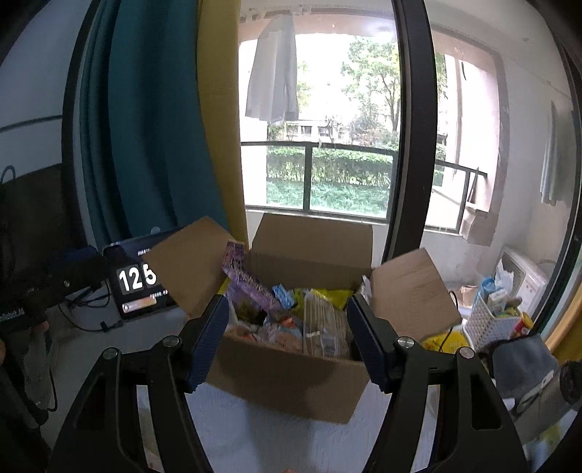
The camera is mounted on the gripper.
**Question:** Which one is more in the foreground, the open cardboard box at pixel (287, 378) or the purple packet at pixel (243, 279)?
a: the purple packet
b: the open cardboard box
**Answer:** b

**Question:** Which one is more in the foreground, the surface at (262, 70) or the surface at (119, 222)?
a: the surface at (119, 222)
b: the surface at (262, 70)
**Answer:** a

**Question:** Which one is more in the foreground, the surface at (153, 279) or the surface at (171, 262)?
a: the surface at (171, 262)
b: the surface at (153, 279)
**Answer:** a

